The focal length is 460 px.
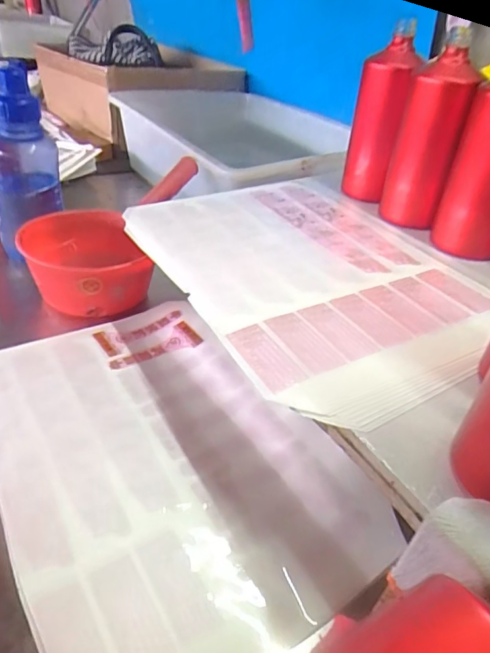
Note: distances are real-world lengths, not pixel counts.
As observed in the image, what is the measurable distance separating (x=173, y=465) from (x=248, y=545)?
0.098 metres

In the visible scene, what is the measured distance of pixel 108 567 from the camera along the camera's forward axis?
0.326 meters

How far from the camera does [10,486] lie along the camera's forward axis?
36.9 centimetres

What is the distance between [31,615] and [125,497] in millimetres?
102

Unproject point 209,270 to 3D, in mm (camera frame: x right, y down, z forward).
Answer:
(-37, -58, 474)

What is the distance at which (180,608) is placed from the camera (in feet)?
1.024

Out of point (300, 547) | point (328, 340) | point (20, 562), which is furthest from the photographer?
point (328, 340)

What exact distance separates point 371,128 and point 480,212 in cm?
18.9

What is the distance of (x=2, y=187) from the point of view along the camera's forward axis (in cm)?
61.4

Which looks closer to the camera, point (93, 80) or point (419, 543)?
point (419, 543)

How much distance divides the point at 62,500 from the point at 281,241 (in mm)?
360

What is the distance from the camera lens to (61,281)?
533 millimetres

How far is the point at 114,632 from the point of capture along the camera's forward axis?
0.970 feet

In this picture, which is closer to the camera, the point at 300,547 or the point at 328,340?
the point at 300,547

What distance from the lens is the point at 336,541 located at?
0.360 m

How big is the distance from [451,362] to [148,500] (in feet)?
0.904

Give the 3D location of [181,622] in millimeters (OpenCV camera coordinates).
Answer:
(-44, 202, 306)

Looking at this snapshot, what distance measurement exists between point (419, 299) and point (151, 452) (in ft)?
0.979

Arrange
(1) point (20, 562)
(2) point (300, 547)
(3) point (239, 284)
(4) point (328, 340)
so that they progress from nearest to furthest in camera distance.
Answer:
(1) point (20, 562) → (2) point (300, 547) → (4) point (328, 340) → (3) point (239, 284)

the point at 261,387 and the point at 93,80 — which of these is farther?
the point at 93,80

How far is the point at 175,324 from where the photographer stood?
0.570 m

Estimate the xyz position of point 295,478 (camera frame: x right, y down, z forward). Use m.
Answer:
(0.045, 0.134, 0.401)

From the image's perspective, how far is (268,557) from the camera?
34.7 centimetres
